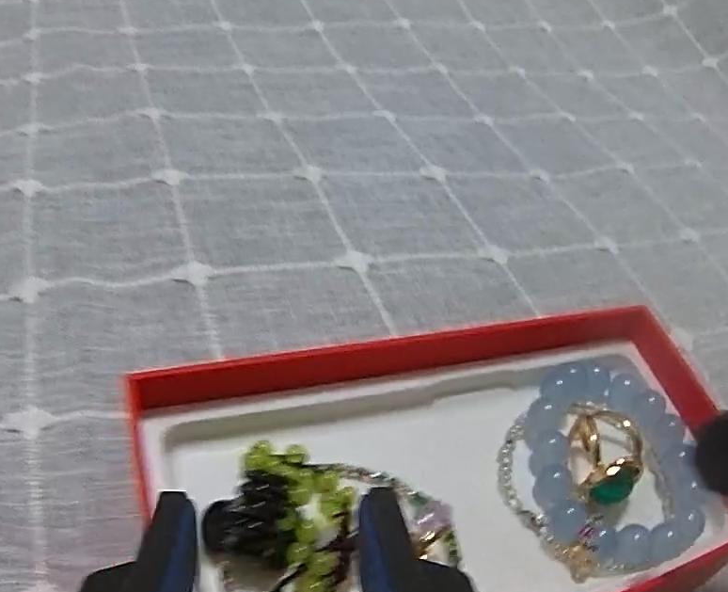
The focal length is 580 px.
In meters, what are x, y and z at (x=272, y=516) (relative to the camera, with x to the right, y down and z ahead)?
(-0.021, 0.053, 0.158)

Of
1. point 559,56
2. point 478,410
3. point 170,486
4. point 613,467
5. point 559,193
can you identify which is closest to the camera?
point 170,486

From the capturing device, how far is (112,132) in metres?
0.355

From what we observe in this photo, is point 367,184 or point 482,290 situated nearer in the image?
point 482,290

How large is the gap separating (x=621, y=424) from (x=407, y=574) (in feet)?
0.463

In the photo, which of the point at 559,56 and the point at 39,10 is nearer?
the point at 39,10

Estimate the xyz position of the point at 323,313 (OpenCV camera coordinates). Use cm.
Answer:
(-1.7, 0.7, 28.2)

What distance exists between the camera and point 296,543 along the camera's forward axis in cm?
15.9

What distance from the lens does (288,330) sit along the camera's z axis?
0.893ft

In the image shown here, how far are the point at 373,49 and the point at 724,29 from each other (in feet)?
1.136

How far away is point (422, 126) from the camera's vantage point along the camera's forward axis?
16.80 inches

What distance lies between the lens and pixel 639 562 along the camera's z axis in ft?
0.595

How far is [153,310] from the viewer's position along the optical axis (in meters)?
0.267

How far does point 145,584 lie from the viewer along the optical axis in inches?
3.42

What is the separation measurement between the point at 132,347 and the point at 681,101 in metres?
0.487

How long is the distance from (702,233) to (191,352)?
31.0 cm

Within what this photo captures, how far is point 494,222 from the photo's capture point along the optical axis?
0.359 metres
